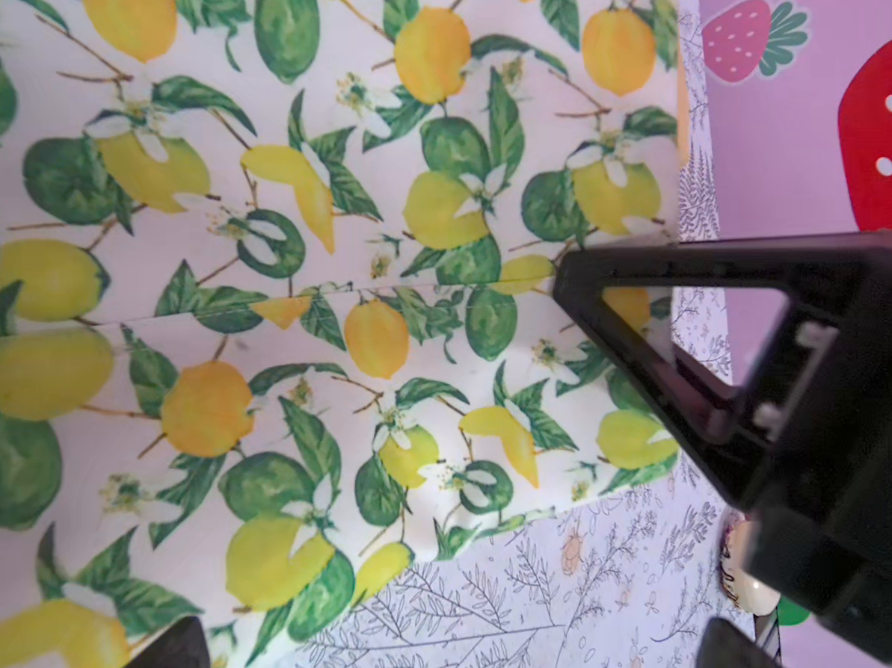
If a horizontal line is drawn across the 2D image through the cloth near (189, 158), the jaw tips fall below it.
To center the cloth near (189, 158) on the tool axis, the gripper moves 7.2 centimeters to the left and 7.1 centimeters up.
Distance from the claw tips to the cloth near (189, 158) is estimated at 13.2 centimeters.
